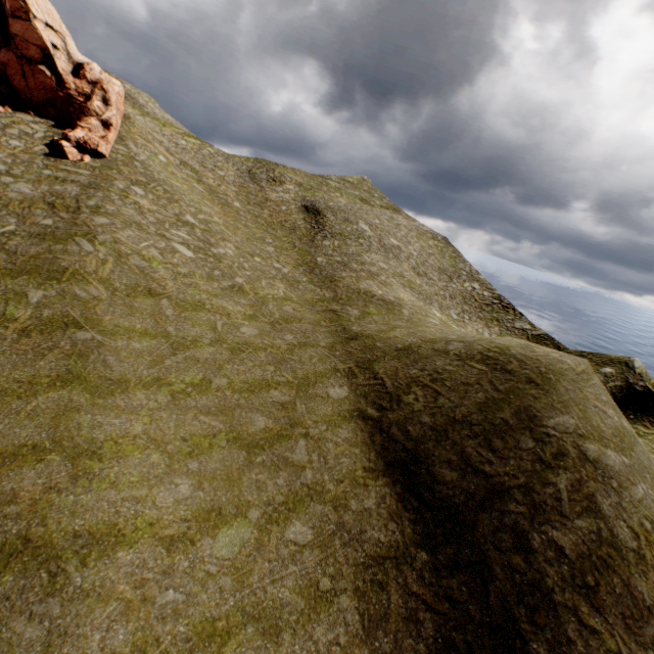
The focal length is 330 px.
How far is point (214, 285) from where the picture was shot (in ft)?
73.6

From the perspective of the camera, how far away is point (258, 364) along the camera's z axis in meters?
18.5

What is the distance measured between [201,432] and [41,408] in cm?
589

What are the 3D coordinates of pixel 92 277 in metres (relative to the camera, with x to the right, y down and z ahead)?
(-12.43, -2.63, 17.33)

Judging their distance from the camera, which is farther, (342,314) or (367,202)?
(367,202)

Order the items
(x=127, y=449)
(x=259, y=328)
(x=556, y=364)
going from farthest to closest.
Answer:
(x=259, y=328) > (x=556, y=364) > (x=127, y=449)

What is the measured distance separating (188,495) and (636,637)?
1582 centimetres

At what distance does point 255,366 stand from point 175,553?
9.23 meters

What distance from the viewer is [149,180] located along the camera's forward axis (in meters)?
26.7

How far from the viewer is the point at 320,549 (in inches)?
476

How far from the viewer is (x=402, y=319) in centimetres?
2530

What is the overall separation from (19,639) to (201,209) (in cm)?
2749

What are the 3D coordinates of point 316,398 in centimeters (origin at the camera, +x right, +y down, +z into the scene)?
(-57, 375, 1728)

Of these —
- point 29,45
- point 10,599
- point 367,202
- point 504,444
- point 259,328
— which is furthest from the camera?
point 367,202

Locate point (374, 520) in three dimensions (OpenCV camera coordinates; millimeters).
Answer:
(1869, 7615, 12859)

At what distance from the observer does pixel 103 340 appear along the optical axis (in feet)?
50.2

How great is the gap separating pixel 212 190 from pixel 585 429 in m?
37.3

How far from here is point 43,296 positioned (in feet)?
51.0

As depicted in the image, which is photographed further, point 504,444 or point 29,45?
point 29,45

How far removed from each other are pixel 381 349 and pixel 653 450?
2463 cm

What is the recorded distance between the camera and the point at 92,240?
18.8 meters

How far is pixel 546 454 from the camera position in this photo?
13.7 m

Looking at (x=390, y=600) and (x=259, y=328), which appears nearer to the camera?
(x=390, y=600)
